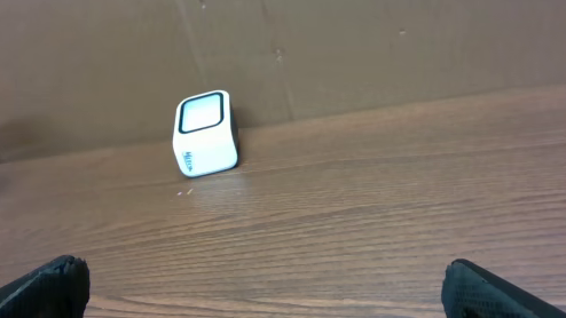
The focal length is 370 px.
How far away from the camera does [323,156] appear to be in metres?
0.523

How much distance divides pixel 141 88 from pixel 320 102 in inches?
13.44

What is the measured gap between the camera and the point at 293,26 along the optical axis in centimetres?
57.0

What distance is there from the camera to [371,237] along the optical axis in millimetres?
365

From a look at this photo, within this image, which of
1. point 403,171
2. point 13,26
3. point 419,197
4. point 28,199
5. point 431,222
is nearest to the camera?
point 431,222

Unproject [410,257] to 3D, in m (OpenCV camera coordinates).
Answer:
(0.111, 0.086, 0.332)

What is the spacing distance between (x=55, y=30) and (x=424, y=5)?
64.6 cm

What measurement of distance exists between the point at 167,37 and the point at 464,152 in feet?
1.621

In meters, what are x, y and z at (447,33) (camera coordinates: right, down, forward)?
(0.235, -0.180, 0.530)

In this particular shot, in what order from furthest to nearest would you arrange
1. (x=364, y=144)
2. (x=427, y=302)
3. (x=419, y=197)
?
(x=364, y=144) > (x=419, y=197) > (x=427, y=302)

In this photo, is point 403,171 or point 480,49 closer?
point 403,171

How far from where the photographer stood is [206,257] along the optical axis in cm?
39.6

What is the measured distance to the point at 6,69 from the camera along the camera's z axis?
2.435 ft

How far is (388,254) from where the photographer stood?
1.120 ft

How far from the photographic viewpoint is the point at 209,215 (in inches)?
18.24

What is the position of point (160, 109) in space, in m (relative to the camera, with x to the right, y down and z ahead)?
(-0.236, -0.097, 0.706)

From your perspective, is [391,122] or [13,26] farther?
[13,26]

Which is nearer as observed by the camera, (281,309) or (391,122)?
(281,309)

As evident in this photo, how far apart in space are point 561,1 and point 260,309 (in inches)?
20.84

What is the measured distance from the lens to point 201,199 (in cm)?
50.1

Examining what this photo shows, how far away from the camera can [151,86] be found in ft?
2.245

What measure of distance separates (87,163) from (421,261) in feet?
2.129

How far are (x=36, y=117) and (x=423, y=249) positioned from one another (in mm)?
831
